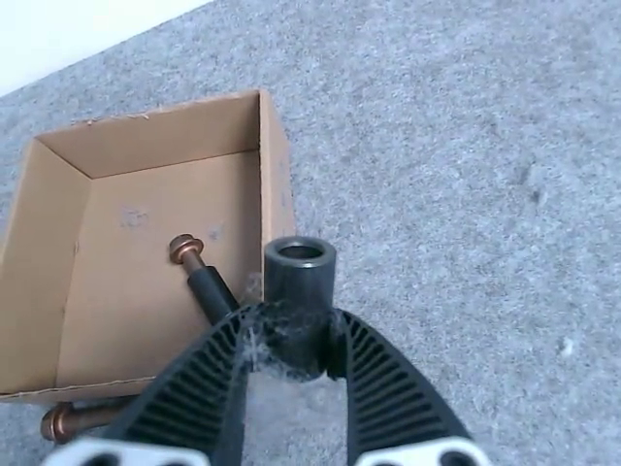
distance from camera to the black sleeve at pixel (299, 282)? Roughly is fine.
11 cm
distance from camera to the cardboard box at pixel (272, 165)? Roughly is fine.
23 cm
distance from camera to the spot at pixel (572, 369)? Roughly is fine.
21 cm
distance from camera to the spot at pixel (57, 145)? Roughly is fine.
27 cm
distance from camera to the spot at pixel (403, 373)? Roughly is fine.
10 cm
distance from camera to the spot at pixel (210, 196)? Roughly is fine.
29 cm
